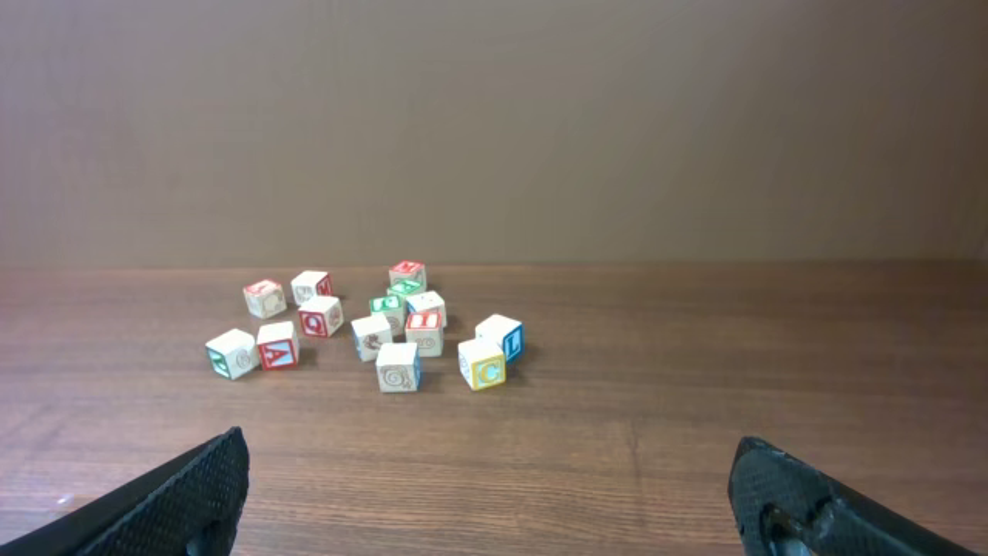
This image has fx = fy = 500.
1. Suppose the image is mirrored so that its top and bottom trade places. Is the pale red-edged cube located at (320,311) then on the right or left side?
Left
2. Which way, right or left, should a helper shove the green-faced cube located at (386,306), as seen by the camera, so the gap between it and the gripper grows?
Left
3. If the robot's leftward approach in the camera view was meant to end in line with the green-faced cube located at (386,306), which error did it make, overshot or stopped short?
Stopped short
